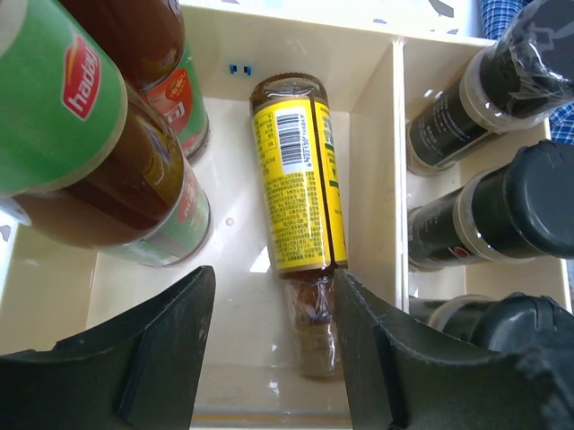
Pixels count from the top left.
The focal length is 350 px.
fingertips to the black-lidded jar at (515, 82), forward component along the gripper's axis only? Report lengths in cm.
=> 4.6 cm.
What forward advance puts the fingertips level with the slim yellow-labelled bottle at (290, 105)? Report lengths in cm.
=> 8.0 cm.
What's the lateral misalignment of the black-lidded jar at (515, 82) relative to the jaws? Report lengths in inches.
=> Right by 3.7 in.
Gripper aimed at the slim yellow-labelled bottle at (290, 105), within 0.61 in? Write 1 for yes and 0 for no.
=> 0
